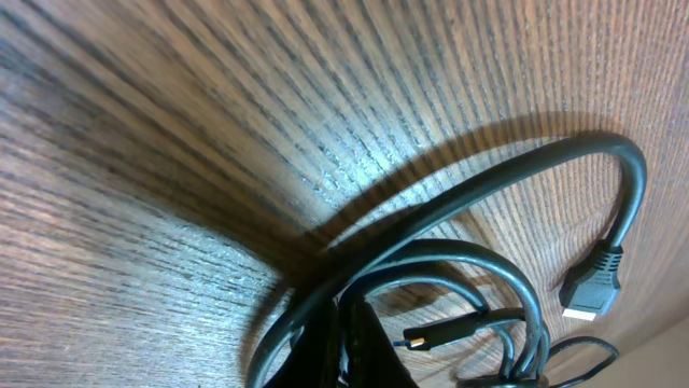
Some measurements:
Tell me the distance between the camera and point [632, 101].

9.5 cm

Is point [70, 133] nearer to the camera than point [664, 209], or the other way round?

point [70, 133]

How far away does point [207, 115] sit from the point where this was shot?

5.1 cm

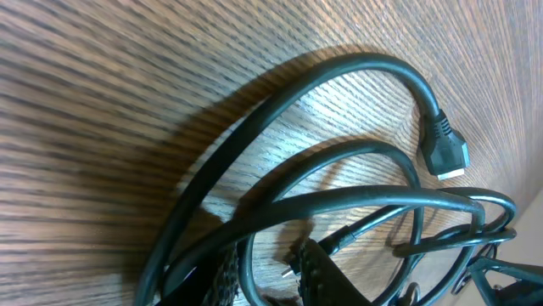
Tell me the distance between the camera and point [407, 42].

10.5 cm

Is point [53, 261] nearer to the camera than point [463, 87], or the other way round?

point [53, 261]

How far away does point [394, 240] sit from the point where this was shot?

20.0 cm

